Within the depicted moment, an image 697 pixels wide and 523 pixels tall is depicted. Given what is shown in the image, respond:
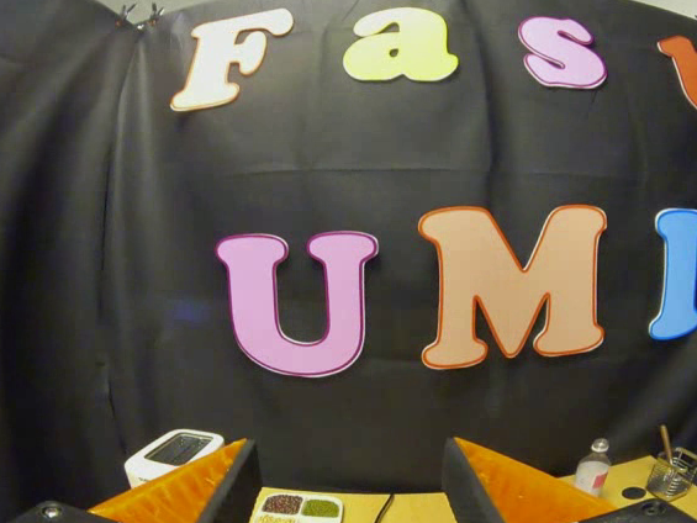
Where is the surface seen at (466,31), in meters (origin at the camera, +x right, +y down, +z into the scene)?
(0.242, -0.542, 0.659)

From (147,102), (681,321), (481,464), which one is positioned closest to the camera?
(481,464)

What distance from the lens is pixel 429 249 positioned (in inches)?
25.27

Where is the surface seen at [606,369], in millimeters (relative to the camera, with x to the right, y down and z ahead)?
(484, 229, 599)

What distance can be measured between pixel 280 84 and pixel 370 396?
0.70m

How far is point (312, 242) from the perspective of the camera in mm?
670

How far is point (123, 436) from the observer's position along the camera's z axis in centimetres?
71.0

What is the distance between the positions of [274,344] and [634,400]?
726 millimetres

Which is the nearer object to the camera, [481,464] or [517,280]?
[481,464]

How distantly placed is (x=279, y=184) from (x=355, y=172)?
14.1 centimetres

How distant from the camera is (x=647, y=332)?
0.58 metres

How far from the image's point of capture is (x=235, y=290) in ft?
2.29

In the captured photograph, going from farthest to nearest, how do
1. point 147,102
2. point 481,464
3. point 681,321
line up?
point 147,102 > point 681,321 > point 481,464

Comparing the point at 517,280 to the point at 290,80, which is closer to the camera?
the point at 517,280

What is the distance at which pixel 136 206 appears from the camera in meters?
0.75

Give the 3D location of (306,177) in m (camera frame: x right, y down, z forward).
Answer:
(-0.075, -0.171, 0.686)

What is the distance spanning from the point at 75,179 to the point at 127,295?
304 mm

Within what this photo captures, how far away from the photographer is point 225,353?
70.3 centimetres

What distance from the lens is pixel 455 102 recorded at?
650 millimetres

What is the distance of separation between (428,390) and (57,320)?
2.348 feet

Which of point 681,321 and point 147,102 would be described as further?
point 147,102

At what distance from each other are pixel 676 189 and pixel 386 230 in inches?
23.55

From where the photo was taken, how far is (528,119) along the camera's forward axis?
624 mm
